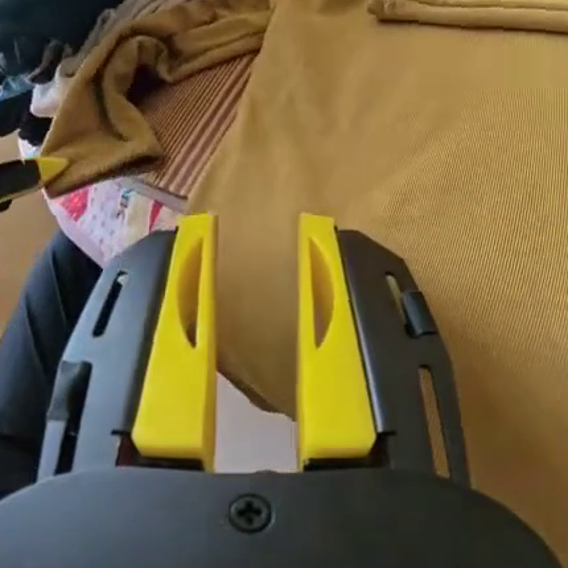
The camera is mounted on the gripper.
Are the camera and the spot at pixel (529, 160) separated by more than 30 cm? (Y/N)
N
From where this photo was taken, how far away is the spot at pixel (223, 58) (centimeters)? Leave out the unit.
28.5
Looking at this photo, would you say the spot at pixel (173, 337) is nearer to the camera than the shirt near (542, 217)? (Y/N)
Y
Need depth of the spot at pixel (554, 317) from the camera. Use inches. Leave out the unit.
4.3
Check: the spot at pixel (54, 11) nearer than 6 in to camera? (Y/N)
N
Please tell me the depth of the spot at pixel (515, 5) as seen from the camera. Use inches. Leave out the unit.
5.5
